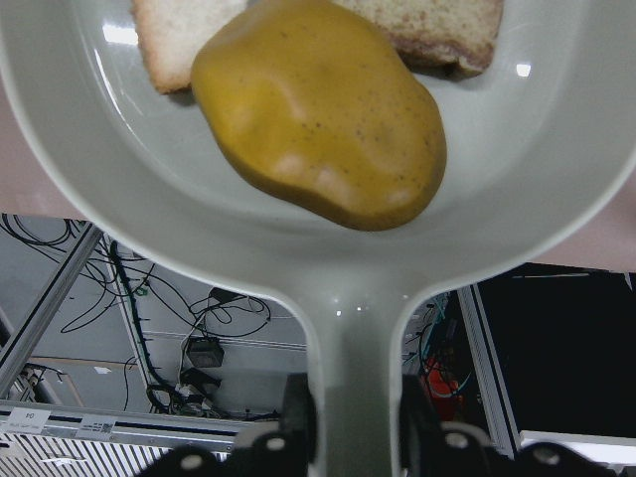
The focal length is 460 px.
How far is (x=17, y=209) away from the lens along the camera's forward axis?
52.0 centimetres

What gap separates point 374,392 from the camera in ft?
0.435

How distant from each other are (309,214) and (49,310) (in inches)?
48.15

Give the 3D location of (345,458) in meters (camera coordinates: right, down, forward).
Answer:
(0.007, 0.060, 0.126)

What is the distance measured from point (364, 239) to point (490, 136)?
73 millimetres

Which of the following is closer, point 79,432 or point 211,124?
point 211,124

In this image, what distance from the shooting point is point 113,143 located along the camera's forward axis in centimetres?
17.5

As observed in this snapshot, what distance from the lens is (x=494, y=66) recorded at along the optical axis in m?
0.195

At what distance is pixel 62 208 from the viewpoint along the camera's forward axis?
1.719 ft

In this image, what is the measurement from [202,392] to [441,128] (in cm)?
208.3

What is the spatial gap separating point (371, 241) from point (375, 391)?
0.064 meters

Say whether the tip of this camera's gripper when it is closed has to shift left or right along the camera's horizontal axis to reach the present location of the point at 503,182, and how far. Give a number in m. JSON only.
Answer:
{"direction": "right", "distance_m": 0.064}

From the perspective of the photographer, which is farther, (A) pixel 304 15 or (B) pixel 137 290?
(B) pixel 137 290

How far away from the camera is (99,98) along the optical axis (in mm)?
179

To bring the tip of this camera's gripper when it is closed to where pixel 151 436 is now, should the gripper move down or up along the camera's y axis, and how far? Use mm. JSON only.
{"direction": "down", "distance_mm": 344}

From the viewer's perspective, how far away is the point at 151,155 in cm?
18.6

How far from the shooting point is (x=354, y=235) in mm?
186

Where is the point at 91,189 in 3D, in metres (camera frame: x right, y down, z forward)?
(-0.073, -0.016, 0.147)

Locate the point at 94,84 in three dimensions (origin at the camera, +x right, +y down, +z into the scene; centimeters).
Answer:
(-8.8, -6.0, 17.9)

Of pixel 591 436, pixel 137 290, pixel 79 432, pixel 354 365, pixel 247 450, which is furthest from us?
pixel 137 290

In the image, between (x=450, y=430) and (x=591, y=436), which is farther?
(x=591, y=436)

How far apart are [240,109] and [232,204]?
0.168 ft

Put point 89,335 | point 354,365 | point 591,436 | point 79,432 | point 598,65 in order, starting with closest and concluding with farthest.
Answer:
point 354,365 < point 598,65 < point 79,432 < point 591,436 < point 89,335

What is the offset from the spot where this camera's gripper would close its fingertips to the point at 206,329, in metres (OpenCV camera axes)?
(-0.451, 0.293, 1.622)

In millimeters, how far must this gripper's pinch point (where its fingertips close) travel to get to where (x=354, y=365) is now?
30

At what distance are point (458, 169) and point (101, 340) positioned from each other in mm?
2045

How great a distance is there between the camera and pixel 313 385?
0.135 m
